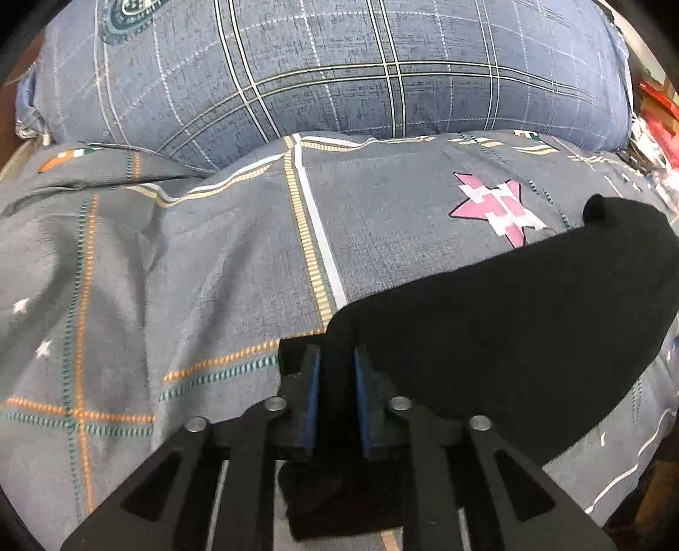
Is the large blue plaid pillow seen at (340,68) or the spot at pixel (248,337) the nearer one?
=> the spot at pixel (248,337)
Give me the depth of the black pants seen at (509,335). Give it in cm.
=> 12.3 centimetres
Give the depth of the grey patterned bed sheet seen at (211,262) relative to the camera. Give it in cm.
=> 17.6 centimetres
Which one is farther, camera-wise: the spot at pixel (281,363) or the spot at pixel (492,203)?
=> the spot at pixel (492,203)
